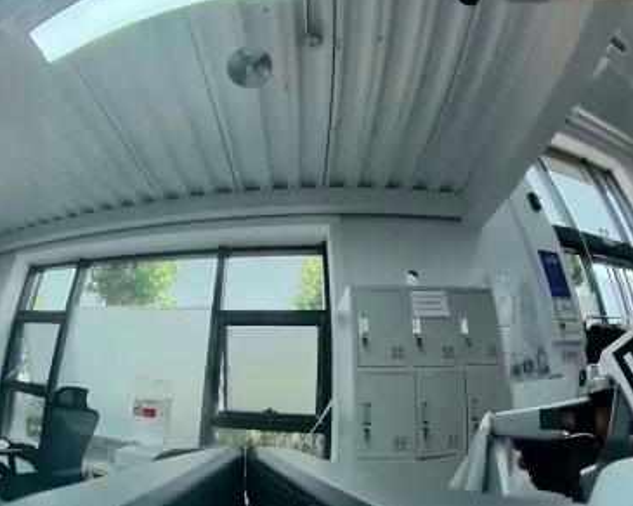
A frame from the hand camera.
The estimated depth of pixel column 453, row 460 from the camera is 1.12 m.
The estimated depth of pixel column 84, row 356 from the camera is 1.87 m.
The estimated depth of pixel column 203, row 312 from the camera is 2.25 m.
